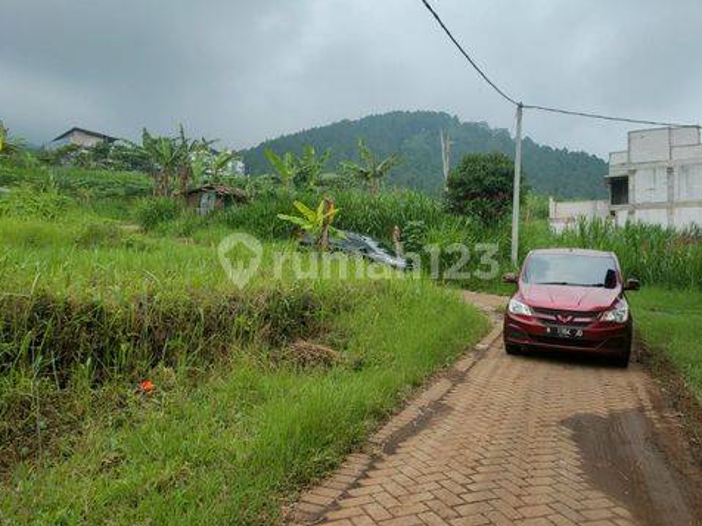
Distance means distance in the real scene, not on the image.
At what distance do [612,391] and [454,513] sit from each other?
12.4ft

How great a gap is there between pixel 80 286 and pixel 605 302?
644 centimetres

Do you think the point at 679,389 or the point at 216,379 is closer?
the point at 216,379

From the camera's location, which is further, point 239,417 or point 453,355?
point 453,355

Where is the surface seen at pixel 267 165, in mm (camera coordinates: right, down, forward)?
(-9140, -10707, 57622)

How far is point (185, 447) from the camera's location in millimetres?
3384

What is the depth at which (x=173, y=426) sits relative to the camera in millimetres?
3666

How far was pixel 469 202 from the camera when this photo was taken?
2248 cm

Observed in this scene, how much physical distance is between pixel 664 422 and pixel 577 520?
2.49 m

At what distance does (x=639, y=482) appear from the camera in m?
3.64

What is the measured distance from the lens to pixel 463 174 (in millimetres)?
22712

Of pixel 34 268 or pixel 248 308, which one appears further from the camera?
pixel 248 308

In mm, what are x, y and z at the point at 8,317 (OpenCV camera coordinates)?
(-2580, 410, 3981)

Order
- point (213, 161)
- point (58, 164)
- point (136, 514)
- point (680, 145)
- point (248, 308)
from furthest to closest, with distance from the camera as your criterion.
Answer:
point (58, 164) → point (680, 145) → point (213, 161) → point (248, 308) → point (136, 514)

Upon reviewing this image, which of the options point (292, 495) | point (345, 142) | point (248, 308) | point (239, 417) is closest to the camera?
point (292, 495)

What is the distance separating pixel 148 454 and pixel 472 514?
6.66ft

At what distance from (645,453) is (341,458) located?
2.48 metres

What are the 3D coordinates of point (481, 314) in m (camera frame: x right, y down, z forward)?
(2.59, 1.02, 10.34)

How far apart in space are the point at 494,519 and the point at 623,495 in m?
1.02

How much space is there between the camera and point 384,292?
8284mm

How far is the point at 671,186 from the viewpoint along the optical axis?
34.3 meters

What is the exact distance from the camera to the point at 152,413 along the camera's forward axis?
12.6 feet

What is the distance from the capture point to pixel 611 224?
19.0 meters
